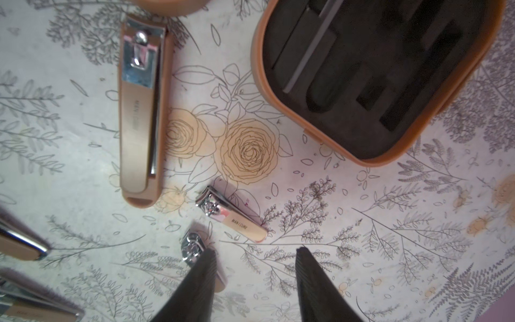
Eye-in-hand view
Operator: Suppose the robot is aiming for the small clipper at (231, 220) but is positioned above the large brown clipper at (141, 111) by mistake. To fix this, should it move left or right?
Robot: right
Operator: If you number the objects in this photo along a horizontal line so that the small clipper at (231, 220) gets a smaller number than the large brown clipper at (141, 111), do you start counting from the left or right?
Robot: right
